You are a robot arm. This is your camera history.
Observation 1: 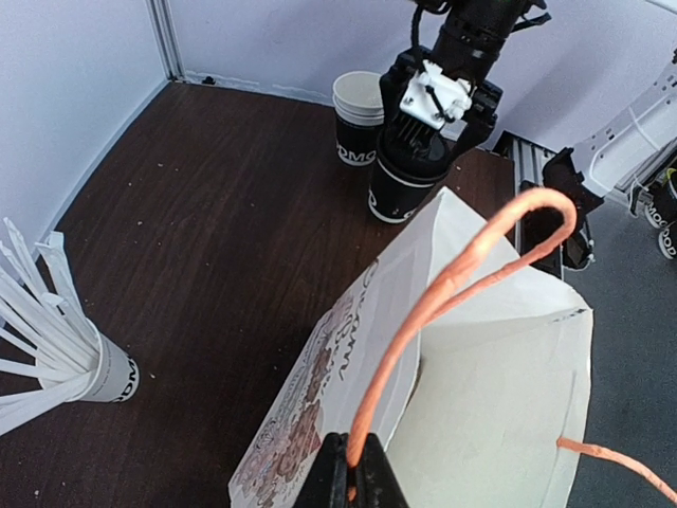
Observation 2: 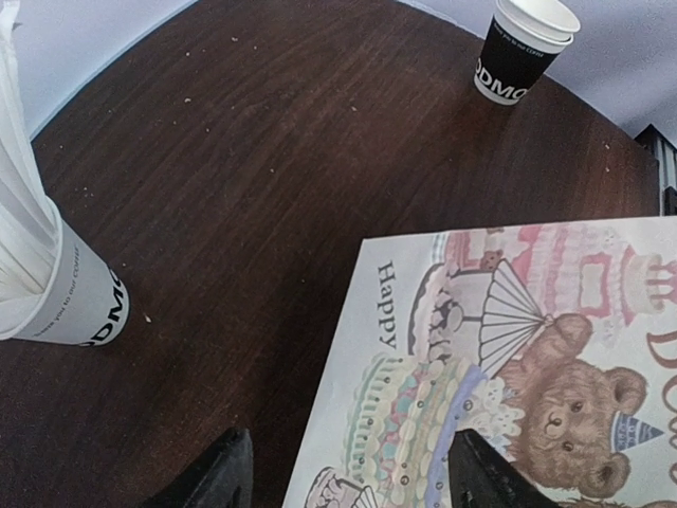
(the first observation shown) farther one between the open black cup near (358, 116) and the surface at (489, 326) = open black cup near (358, 116)
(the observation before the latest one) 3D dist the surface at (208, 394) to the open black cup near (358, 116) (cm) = 38.5
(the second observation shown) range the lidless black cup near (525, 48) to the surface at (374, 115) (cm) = 16.8
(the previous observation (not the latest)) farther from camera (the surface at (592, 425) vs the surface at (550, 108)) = surface at (550, 108)
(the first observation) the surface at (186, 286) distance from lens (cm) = 42.3
